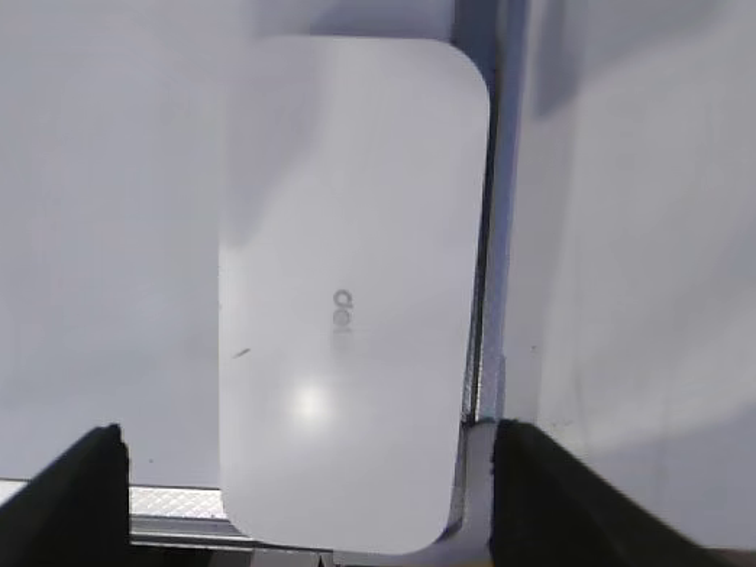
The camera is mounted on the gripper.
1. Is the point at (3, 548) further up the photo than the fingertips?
No.
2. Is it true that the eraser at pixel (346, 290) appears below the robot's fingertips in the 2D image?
No.
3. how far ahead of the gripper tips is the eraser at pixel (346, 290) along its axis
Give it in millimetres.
Around 57 mm forward.
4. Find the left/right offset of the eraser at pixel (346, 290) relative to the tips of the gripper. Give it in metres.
Roughly 0.011 m right.
